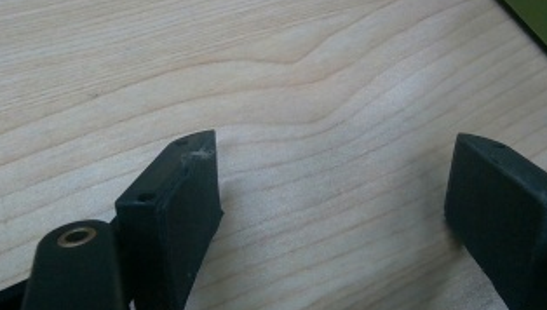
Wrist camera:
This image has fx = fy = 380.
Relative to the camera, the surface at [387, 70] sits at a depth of 14.0 centimeters.
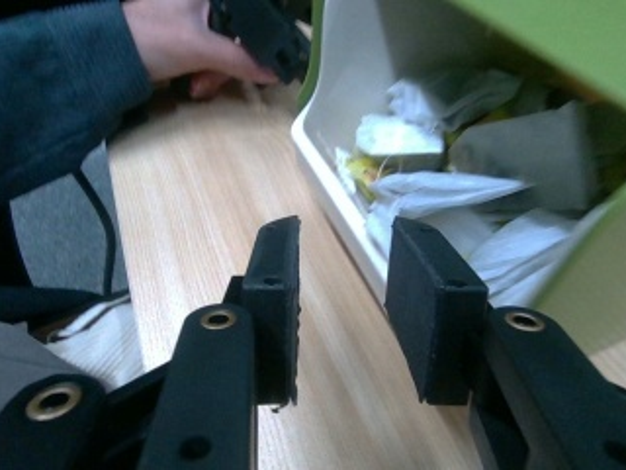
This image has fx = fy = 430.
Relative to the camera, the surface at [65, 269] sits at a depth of 99.2 centimeters.
